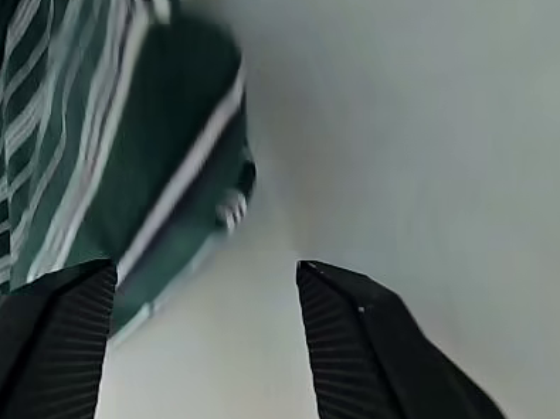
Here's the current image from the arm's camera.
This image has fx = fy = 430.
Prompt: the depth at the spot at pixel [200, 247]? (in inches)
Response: around 4.7 inches

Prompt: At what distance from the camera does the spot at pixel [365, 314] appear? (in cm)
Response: around 6.8 centimeters

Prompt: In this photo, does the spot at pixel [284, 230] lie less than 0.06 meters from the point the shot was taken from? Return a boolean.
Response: false

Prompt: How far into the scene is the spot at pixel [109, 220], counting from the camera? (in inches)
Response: around 4.6 inches

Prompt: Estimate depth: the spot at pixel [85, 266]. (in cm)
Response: around 8.2 centimeters

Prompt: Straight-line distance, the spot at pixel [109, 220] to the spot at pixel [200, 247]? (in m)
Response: around 0.027 meters

